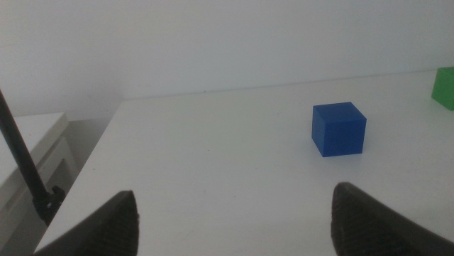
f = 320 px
width check, the blue cube located at (338,118) vs 50 mm: is it wider
Answer yes or no.
Yes.
Do you think the green cube located at (443,86) or the thin dark rod is closer to the camera?
The thin dark rod.
What's the range from the camera to the blue cube located at (338,118)? Report lengths in mm. No need to be exact.
383 mm.
